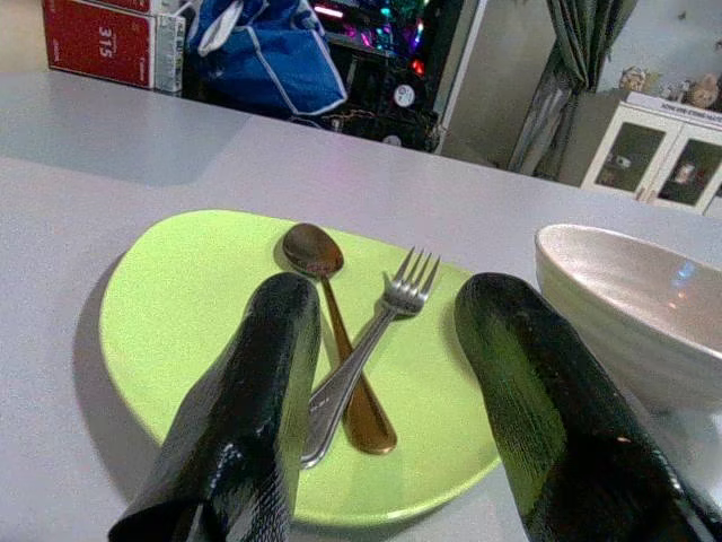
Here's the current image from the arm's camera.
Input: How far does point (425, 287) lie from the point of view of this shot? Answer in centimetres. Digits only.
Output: 28.7
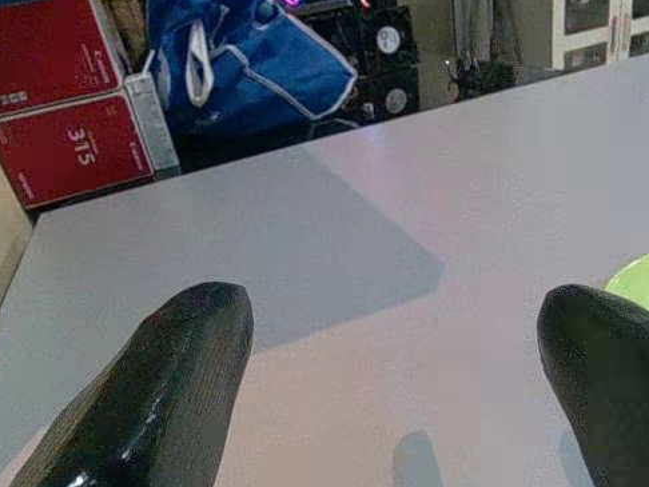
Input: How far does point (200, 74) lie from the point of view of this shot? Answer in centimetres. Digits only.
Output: 70.3
